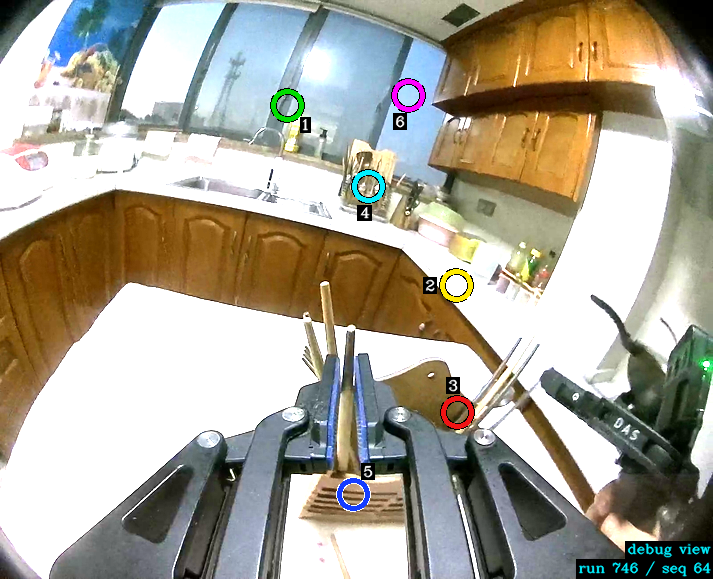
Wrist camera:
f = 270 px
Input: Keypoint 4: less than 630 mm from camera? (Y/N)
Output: N.
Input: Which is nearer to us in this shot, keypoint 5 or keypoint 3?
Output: Keypoint 5 is nearer the lens.
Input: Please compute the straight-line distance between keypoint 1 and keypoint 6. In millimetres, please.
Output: Roughly 844 mm in a straight line.
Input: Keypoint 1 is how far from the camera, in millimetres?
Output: 1473 mm.
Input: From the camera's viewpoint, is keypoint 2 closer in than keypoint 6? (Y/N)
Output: Y.
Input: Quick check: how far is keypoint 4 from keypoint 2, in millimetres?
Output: About 812 mm.
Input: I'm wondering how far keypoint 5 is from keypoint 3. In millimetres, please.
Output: Around 119 mm, point to point.
